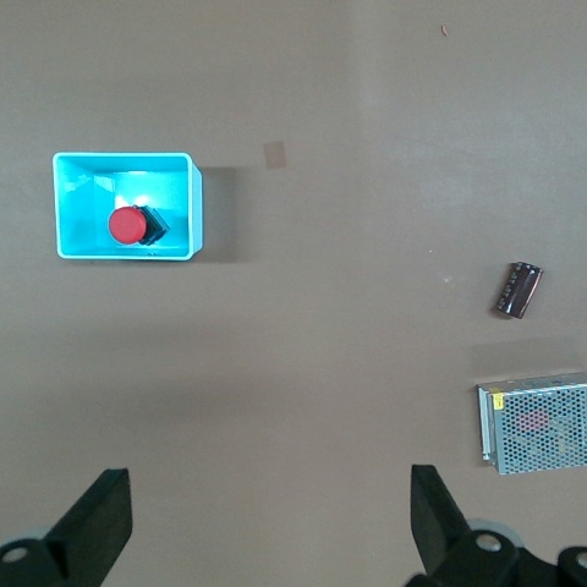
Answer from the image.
how much do i slide the jaws over and up or down so they're lined up on the red cap at (x=126, y=220)
(Unit: centimetres) -> Slide 16.8 cm to the left and 11.3 cm up.
From the camera, how far is the red cap at (x=126, y=220) (centimetres)? -> It's about 47.6 cm away.
